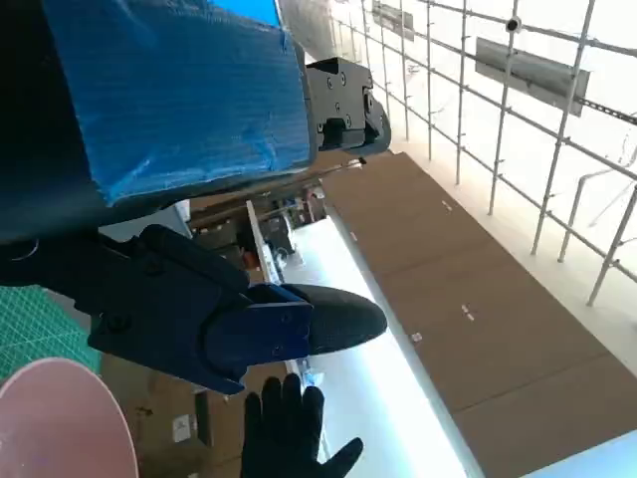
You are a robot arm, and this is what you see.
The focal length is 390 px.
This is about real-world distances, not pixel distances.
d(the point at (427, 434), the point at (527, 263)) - 150 centimetres
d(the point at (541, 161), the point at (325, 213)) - 193 centimetres
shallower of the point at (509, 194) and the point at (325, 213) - the point at (509, 194)
